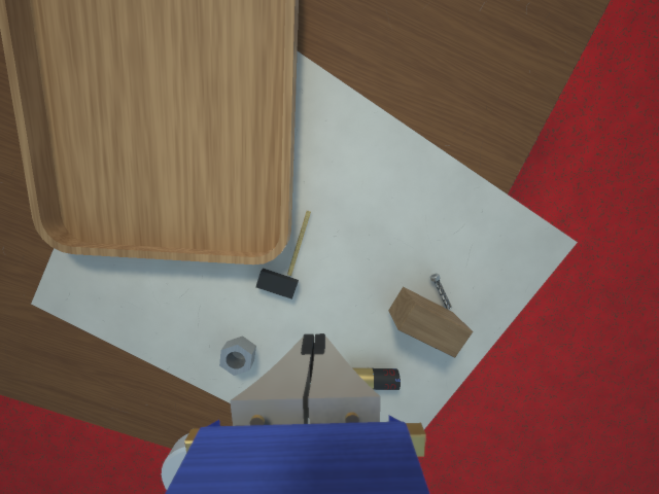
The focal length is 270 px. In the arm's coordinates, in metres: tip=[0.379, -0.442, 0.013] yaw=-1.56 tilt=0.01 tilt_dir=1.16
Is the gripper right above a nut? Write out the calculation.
Nut: at (234, 361)
Going straight down, the gripper lands at: (320, 282)
Gap right in the picture ≈ -0.096 m
Gap up in the picture ≈ -0.086 m
Picture right, in the arm's axes = (cos(yaw), sin(yaw)) = (cos(-1.56), sin(-1.56)) = (0.011, -1.000)
Picture up, in the arm's axes = (-sin(yaw), cos(yaw)) = (1.000, 0.011)
Move = gap right × picture right + gap up × picture up = -0.096 × (0.011, -1.000) + (-0.086) × (1.000, 0.011) = (-0.087, 0.095) m
New position = tip + move = (0.379, -0.442) + (-0.087, 0.095) = (0.292, -0.347) m
Distance to move = √((-0.087)² + 0.095²) = 0.129 m
Lined up (within 0.02 m)? 0.129 ≥ 0.02, so no
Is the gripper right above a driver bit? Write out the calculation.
Driver bit: at (299, 242)
Going straight down, the gripper lands at: (320, 282)
Gap right in the picture ≈ -0.021 m
Gap up in the picture ≈ 0.043 m
Picture right, in the arm's axes = (cos(yaw), sin(yaw)) = (cos(-1.56), sin(-1.56)) = (0.011, -1.000)
Picture up, in the arm's axes = (-sin(yaw), cos(yaw)) = (1.000, 0.011)
Move = gap right × picture right + gap up × picture up = -0.021 × (0.011, -1.000) + 0.043 × (1.000, 0.011) = (0.043, 0.021) m
New position = tip + move = (0.379, -0.442) + (0.043, 0.021) = (0.422, -0.421) m
Distance to move = √(0.043² + 0.021²) = 0.048 m
Lined up (within 0.02 m)? 0.048 ≥ 0.02, so no
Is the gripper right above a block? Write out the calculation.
Block: at (277, 283)
Going straight down, the gripper lands at: (320, 282)
Gap right in the picture ≈ -0.043 m
Gap up in the picture ≈ 0.002 m
Picture right, in the arm's axes = (cos(yaw), sin(yaw)) = (cos(-1.56), sin(-1.56)) = (0.011, -1.000)
Picture up, in the arm's axes = (-sin(yaw), cos(yaw)) = (1.000, 0.011)
Move = gap right × picture right + gap up × picture up = -0.043 × (0.011, -1.000) + 0.002 × (1.000, 0.011) = (0.002, 0.043) m
New position = tip + move = (0.379, -0.442) + (0.002, 0.043) = (0.381, -0.399) m
Distance to move = √(0.002² + 0.043²) = 0.043 m
Lined up (within 0.02 m)? 0.043 ≥ 0.02, so no
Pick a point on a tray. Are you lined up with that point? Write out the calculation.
Tray: at (157, 125)
Going straight down, the gripper lands at: (320, 282)
Gap right in the picture ≈ -0.145 m
Gap up in the picture ≈ 0.155 m
Picture right, in the arm's axes = (cos(yaw), sin(yaw)) = (cos(-1.56), sin(-1.56)) = (0.011, -1.000)
Picture up, in the arm's axes = (-sin(yaw), cos(yaw)) = (1.000, 0.011)
Move = gap right × picture right + gap up × picture up = -0.145 × (0.011, -1.000) + 0.155 × (1.000, 0.011) = (0.153, 0.147) m
New position = tip + move = (0.379, -0.442) + (0.153, 0.147) = (0.532, -0.295) m
Distance to move = √(0.153² + 0.147²) = 0.212 m
Lined up (within 0.02 m)? 0.212 ≥ 0.02, so no
